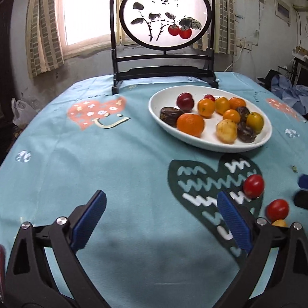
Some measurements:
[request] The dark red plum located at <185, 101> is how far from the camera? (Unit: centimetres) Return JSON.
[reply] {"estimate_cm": 27.7}
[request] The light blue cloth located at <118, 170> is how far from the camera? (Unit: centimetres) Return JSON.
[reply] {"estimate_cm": 19.6}
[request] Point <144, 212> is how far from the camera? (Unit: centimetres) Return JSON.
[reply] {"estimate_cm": 15.3}
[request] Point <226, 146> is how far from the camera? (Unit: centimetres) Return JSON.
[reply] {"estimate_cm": 17.1}
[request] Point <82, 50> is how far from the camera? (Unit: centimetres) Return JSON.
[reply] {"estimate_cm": 79.6}
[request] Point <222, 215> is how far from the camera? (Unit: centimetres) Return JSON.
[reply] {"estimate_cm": 9.8}
